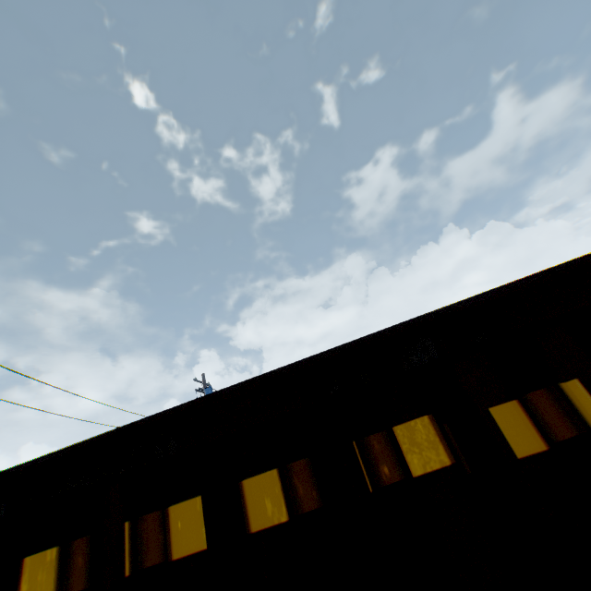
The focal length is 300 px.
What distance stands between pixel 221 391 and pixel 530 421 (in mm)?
1120

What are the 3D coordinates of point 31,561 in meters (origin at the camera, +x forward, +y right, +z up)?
(1.12, -1.00, -1.01)

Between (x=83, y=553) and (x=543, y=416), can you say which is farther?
(x=83, y=553)

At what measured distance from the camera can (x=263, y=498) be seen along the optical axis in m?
1.05

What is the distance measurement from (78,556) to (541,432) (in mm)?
1717

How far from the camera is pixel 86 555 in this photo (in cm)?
111

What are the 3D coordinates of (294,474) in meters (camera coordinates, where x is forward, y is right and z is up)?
(1.08, -0.01, -0.65)

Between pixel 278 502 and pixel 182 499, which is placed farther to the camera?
pixel 182 499

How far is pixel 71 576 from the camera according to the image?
1.09 meters

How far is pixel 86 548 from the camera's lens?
1117 millimetres

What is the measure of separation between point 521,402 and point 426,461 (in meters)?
0.39

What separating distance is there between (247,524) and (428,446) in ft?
2.22

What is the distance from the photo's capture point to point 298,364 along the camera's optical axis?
4.00 feet

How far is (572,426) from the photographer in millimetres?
967

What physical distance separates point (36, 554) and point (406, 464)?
4.70ft

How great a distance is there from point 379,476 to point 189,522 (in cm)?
70

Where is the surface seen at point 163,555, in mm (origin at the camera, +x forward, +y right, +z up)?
(1054, -469, -927)

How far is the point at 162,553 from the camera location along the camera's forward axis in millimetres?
1057

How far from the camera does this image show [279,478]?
3.50ft

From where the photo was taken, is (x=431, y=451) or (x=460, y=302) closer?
(x=431, y=451)

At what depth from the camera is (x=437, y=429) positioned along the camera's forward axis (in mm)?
1025
